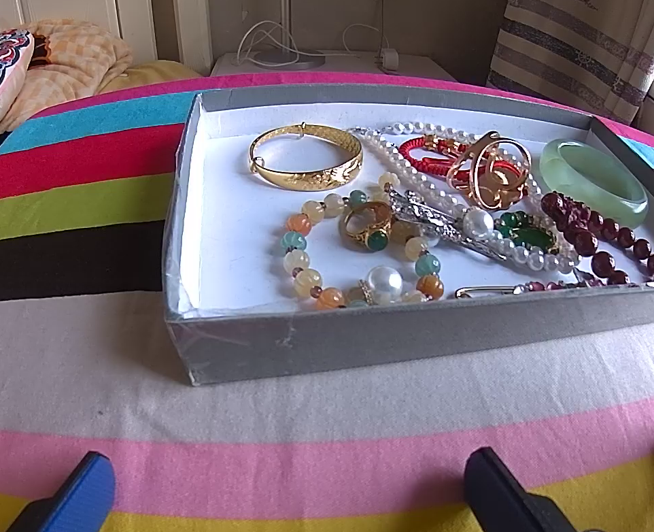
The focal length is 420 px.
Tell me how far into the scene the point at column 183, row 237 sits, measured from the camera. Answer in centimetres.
Around 13.1cm.
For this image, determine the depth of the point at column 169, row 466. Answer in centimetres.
The point at column 169, row 466 sits about 10.6cm away.
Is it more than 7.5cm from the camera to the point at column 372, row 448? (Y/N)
Y
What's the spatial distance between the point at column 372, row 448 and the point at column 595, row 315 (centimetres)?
10.5cm or so.
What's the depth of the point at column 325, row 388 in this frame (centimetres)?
The point at column 325, row 388 sits about 12.9cm away.
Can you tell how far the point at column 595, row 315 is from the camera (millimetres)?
The camera is 143mm from the point at column 595, row 315.
